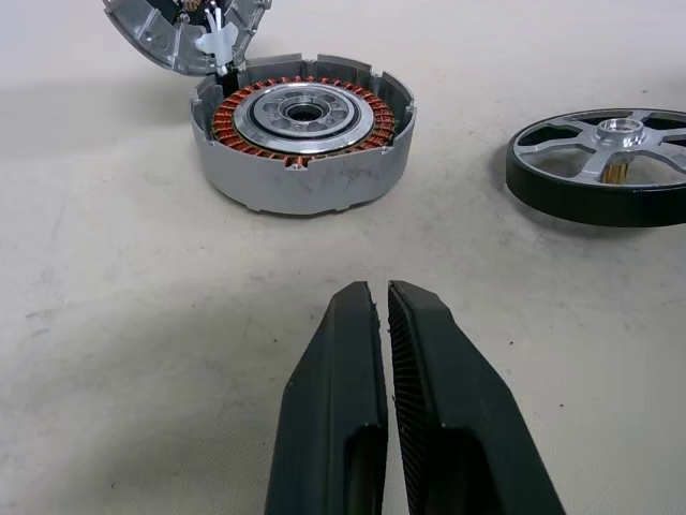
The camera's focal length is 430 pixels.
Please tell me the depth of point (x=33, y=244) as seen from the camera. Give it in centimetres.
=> Point (x=33, y=244) sits 15.2 centimetres from the camera.
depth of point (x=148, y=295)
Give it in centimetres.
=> From where the picture was taken, point (x=148, y=295) is about 14.0 centimetres away.
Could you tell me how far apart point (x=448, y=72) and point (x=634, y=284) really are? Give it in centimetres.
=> The vector from point (x=448, y=72) to point (x=634, y=284) has a length of 17.9 centimetres.
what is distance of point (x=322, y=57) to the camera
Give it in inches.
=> In camera coordinates, point (x=322, y=57) has a depth of 8.3 inches.
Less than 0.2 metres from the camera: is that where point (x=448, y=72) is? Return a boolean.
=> False
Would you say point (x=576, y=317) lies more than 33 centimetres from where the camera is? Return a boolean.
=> False
